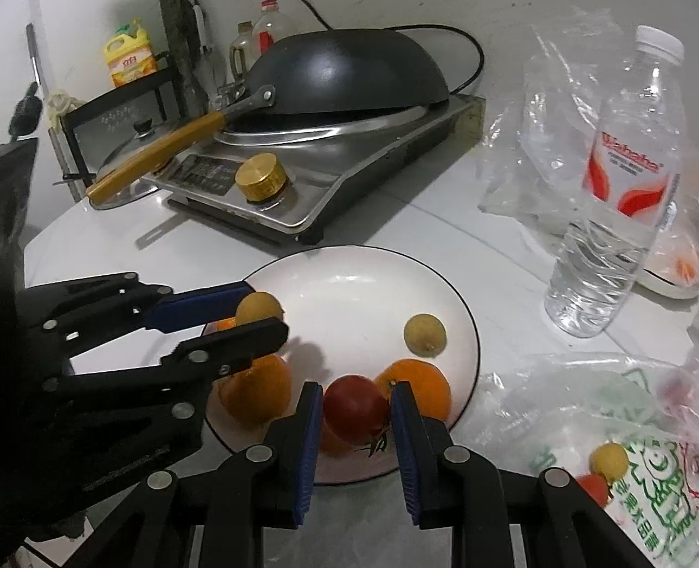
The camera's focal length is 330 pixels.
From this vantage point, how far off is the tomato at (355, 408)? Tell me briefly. Looks like 4.5 in.
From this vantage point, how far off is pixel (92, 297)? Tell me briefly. Looks like 5.1 in.
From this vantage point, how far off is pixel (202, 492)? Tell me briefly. Looks like 2.6 in.
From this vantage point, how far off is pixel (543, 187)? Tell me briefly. Looks like 10.4 in.
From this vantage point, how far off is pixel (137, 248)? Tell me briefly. Looks like 14.2 in.
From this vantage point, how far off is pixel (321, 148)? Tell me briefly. Looks like 11.7 in.
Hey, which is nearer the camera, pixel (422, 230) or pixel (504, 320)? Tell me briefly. Pixel (504, 320), by the look of it.
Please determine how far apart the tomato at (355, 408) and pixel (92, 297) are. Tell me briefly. Around 5.4 in, point to point.
